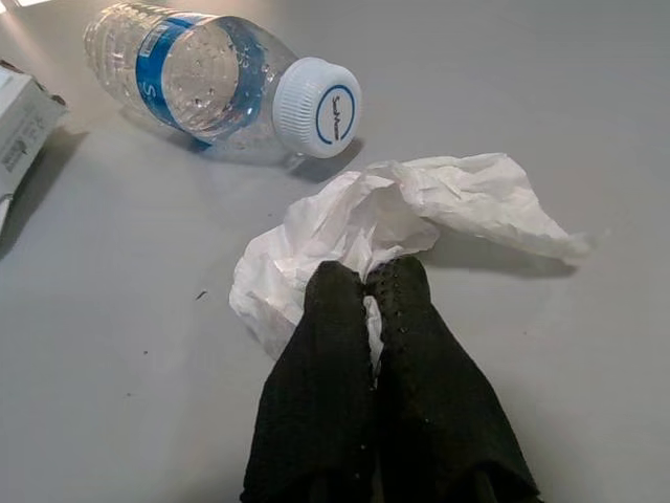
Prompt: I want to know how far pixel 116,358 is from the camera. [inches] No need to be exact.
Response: 5 inches.

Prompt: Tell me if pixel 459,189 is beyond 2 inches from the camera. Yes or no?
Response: Yes.

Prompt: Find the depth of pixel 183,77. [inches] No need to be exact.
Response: 7 inches.

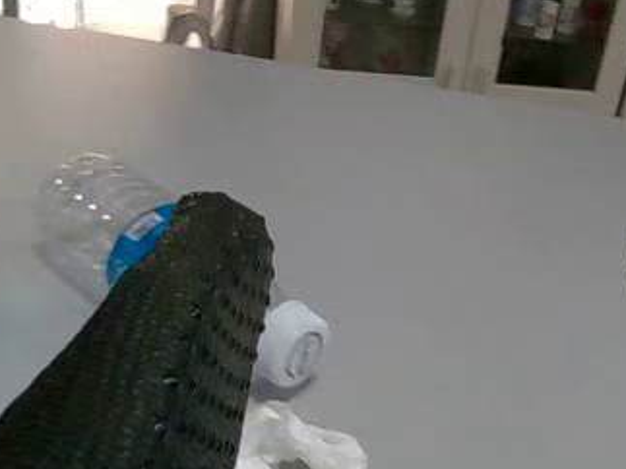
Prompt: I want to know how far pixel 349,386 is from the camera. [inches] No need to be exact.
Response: 12 inches.

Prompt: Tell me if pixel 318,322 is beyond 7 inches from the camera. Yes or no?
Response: Yes.

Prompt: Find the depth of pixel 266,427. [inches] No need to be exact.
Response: 10 inches.

